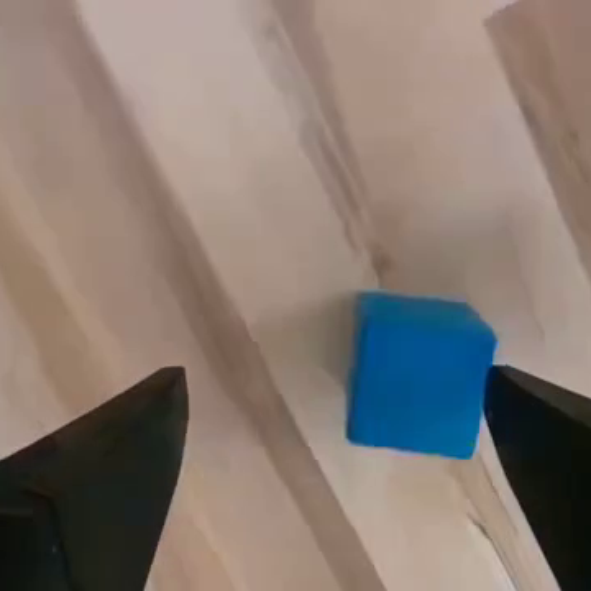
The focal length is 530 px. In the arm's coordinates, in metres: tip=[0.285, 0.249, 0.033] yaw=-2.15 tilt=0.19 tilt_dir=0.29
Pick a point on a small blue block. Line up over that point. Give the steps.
Small blue block: at (426, 342)
Going straight down, the gripper lands at: (347, 366)
Gap right in the picture ≈ 0.017 m
Gap up in the picture ≈ 0.007 m
Picture right, in the arm's axes = (cos(yaw), sin(yaw)) = (cos(-2.15), sin(-2.15)) = (-0.547, -0.837)
Picture up, in the arm's axes = (-sin(yaw), cos(yaw)) = (0.837, -0.547)
Move = gap right · picture right + gap up · picture up = 0.017 · (-0.547, -0.837) + 0.007 · (0.837, -0.547) = (-0.003, -0.018) m
Goal = tip + move = (0.285, 0.249) + (-0.003, -0.018) = (0.282, 0.231) m
Length of the move = √((-0.003)² + (-0.018)²) = 0.018 m
Lined up already (within 0.02 m)? 0.018 < 0.02, so yes
